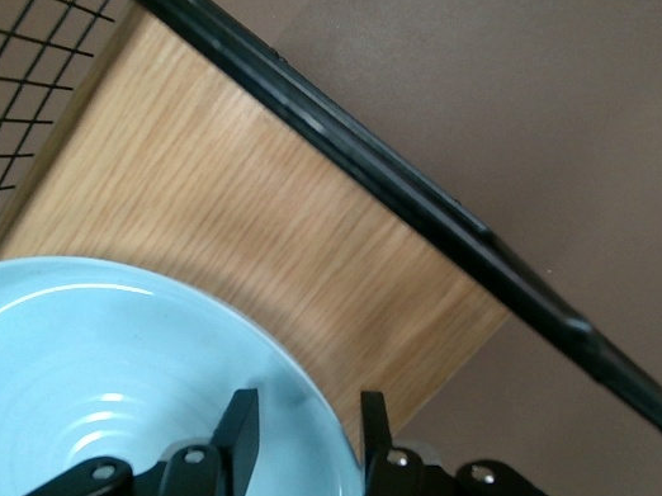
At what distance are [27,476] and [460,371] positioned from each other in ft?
0.821

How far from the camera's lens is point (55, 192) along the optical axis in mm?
162

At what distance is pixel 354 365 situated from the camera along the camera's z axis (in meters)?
0.166

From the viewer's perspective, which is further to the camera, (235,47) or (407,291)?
(407,291)

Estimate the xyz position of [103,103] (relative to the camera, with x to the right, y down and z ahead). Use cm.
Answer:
(-7.1, -4.5, 15.4)

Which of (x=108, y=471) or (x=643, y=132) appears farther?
(x=643, y=132)

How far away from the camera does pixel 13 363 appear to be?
0.171 meters

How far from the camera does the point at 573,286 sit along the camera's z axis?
0.311 metres

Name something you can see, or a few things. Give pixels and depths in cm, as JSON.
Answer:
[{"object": "plate", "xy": [75, 355], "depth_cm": 17.0}]

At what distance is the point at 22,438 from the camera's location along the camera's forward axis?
0.179m

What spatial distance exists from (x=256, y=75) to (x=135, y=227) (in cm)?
11.3

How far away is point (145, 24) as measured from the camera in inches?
5.79

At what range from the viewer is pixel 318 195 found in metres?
0.155

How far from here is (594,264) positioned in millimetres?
306

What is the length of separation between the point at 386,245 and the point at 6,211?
0.418 ft

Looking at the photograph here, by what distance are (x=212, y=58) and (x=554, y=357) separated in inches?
12.66

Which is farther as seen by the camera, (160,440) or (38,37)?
(38,37)

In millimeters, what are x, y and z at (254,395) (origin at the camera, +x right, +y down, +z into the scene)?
(-24, 46, 155)
